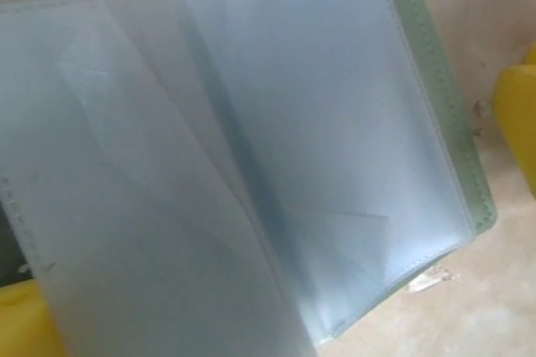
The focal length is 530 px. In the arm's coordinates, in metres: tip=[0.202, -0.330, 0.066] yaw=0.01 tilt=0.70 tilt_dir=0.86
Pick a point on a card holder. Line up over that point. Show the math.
Card holder: pixel (288, 133)
Going straight down, the gripper lands at: (273, 261)
Gap right in the picture ≈ 0.006 m
Gap up in the picture ≈ 0.031 m
Picture right, in the arm's axes = (cos(yaw), sin(yaw)) = (cos(0.01), sin(0.01)) = (1.000, 0.010)
Picture up, in the arm's axes = (-sin(yaw), cos(yaw)) = (-0.010, 1.000)
Move = gap right × picture right + gap up × picture up = 0.006 × (1.000, 0.010) + 0.031 × (-0.010, 1.000) = (0.006, 0.031) m
Target = tip + move = (0.202, -0.330) + (0.006, 0.031) = (0.208, -0.299) m
Distance to move = √(0.006² + 0.031²) = 0.032 m
Lined up before the move (within 0.02 m)? 0.032 ≥ 0.02, so no
